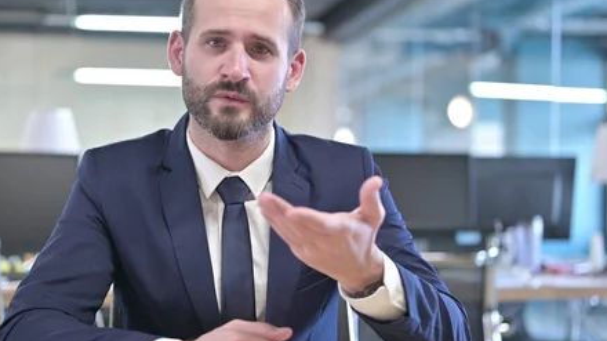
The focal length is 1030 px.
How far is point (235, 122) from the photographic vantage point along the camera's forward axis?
5.92ft

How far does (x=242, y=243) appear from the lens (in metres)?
1.84

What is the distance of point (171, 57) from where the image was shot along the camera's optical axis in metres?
1.99

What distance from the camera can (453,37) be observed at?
9488 mm

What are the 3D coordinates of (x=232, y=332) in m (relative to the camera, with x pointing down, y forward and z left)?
(0.23, 1.46, 0.10)

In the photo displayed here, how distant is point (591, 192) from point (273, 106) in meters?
5.68

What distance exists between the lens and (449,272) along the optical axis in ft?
9.67

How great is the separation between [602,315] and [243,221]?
188 inches

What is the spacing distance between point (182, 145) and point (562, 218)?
3.48 metres

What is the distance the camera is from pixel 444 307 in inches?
68.4

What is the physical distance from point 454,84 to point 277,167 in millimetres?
7832

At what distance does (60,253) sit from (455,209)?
293 centimetres

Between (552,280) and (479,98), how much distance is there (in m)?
4.53

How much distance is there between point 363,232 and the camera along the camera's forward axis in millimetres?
1376

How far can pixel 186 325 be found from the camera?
1820 millimetres

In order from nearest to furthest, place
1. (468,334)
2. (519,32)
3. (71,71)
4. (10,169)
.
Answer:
(468,334)
(10,169)
(519,32)
(71,71)

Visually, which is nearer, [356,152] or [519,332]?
[356,152]

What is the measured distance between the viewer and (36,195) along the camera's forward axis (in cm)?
416

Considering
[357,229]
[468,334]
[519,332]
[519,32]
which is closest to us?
[357,229]

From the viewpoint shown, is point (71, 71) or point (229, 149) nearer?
point (229, 149)

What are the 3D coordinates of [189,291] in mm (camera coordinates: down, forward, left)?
(211, 1790, 197)

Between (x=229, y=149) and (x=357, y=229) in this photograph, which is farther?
(x=229, y=149)

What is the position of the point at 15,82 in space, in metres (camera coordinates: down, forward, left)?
(-0.87, 10.21, 2.84)
